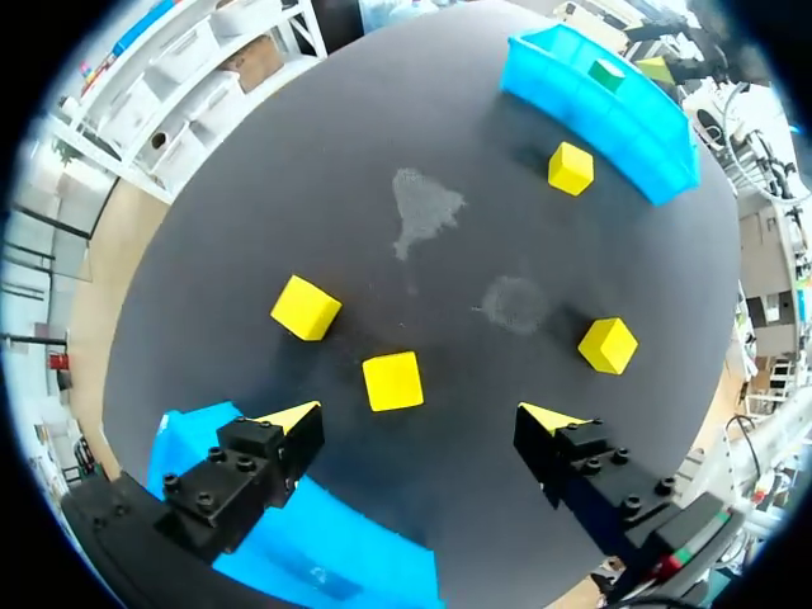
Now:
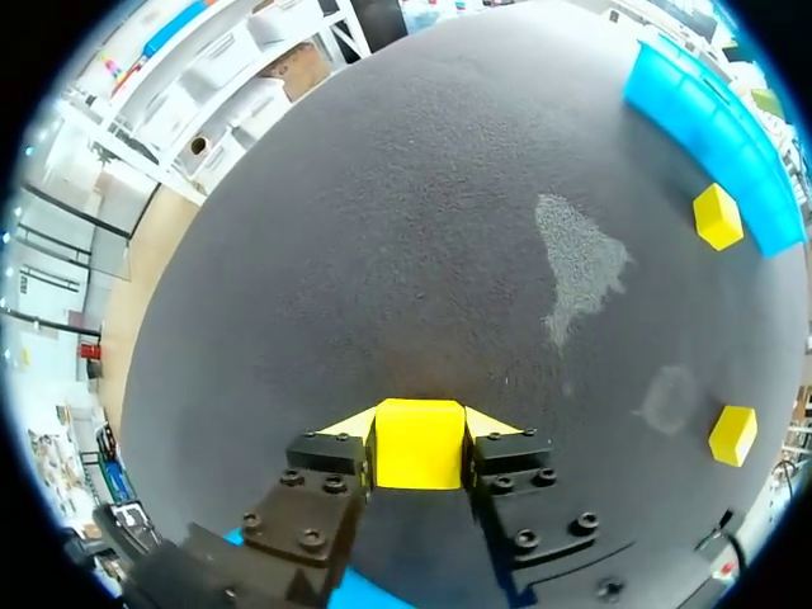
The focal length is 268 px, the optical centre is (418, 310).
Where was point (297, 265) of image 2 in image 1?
[248, 227]
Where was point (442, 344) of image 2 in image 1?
[329, 263]
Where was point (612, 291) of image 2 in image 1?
[445, 224]
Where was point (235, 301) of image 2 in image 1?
[208, 256]
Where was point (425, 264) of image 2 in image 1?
[321, 218]
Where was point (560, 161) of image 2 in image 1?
[419, 145]
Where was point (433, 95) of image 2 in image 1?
[341, 106]
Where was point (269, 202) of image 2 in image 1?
[230, 189]
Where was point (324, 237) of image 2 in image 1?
[265, 209]
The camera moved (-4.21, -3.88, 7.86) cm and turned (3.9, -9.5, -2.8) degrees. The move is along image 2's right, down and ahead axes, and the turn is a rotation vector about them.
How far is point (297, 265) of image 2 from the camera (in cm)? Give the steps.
Match in image 1: (248, 227)
Lens distortion: too large to triangulate
Depth ≈ 13.5 cm
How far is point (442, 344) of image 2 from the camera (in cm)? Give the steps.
Match in image 1: (329, 263)
Lens distortion: small
With the camera's turn undone = (329, 263) rotated by (-3.9, 9.5, 2.8) degrees = (379, 280)
Disparity in y = 280 - 344 = -64 px
Pixels from centre = 280 - 310 = -30 px
Depth = (focal length * move down - pixels from centre * move ahead) / disparity = (268 * (-3.88) - (-30) * 7.86) / (-64) = (-1039.84 - (-235.8)) / (-64) = -804.04 / (-64) = 12.6 cm
